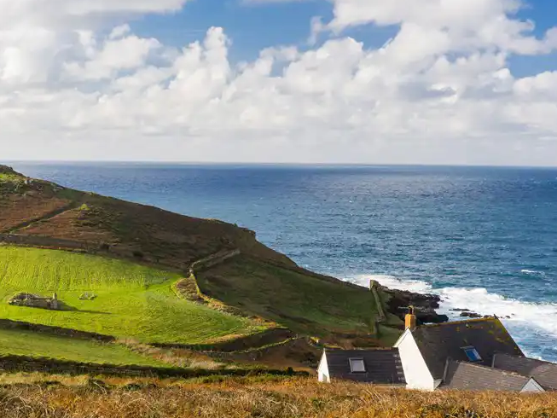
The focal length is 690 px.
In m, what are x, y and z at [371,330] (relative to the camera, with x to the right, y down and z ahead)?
(8.44, 11.30, 64.42)

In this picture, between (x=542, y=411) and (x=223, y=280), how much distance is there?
188ft

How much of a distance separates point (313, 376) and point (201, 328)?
10824 millimetres

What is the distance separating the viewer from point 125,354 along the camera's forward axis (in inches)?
1707

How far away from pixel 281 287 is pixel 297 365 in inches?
992

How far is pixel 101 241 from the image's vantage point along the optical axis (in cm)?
7848

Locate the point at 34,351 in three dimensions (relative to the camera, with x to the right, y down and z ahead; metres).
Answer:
(-14.64, 8.58, 40.22)

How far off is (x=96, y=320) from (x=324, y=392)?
27.6 metres

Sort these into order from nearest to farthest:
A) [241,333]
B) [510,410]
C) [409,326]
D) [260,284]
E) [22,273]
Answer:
[510,410], [409,326], [241,333], [22,273], [260,284]

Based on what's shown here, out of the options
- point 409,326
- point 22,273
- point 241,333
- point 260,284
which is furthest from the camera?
point 260,284

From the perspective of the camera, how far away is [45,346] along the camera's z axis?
1660 inches

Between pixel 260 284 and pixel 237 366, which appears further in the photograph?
pixel 260 284

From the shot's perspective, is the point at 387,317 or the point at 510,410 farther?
the point at 387,317

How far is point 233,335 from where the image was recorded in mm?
49981

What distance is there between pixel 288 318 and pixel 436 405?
44451 millimetres

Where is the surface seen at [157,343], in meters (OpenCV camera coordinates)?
(-8.27, 9.14, 46.14)

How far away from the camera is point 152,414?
1682 cm

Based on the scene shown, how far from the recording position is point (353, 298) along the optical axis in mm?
74612

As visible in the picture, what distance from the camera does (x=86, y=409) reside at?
17436 millimetres

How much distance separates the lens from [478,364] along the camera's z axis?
40.0 metres

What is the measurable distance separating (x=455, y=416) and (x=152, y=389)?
16.2 meters

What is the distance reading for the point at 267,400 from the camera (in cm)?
2056

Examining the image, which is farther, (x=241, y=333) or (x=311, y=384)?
(x=241, y=333)
